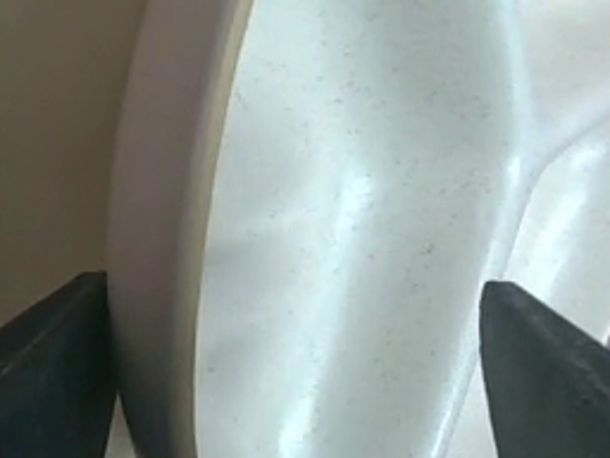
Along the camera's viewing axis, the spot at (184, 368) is 12.0 centimetres out.
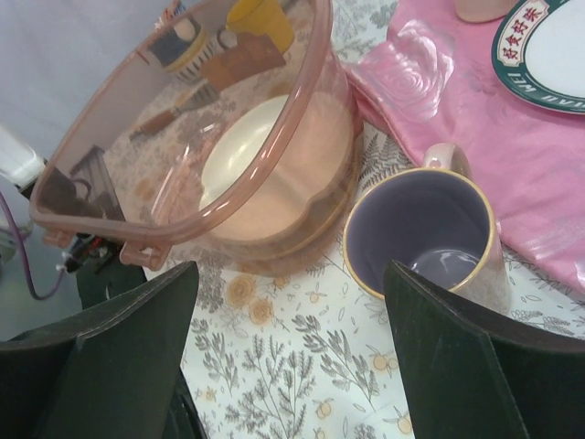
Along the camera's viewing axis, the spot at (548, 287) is 25.5 centimetres out.
